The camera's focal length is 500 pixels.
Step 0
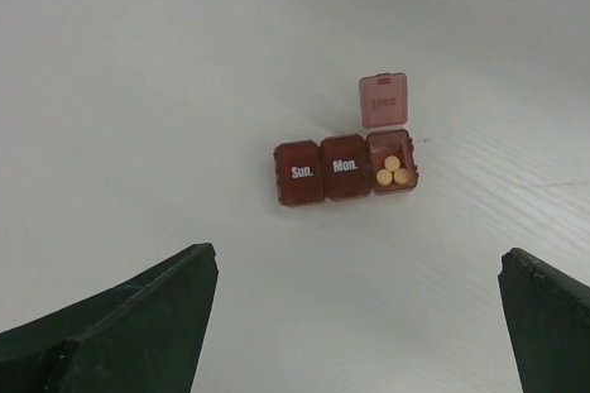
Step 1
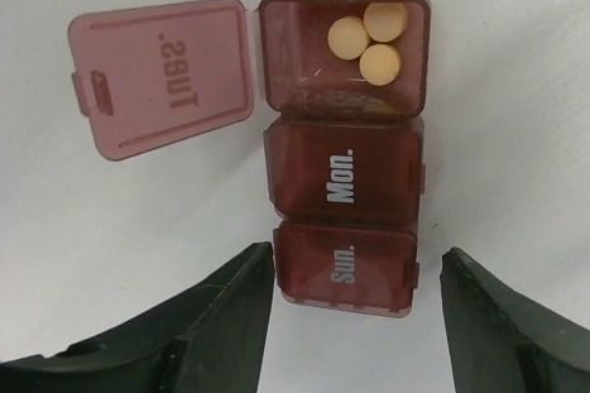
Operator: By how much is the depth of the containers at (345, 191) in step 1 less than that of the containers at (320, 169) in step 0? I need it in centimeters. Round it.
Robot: 18 cm
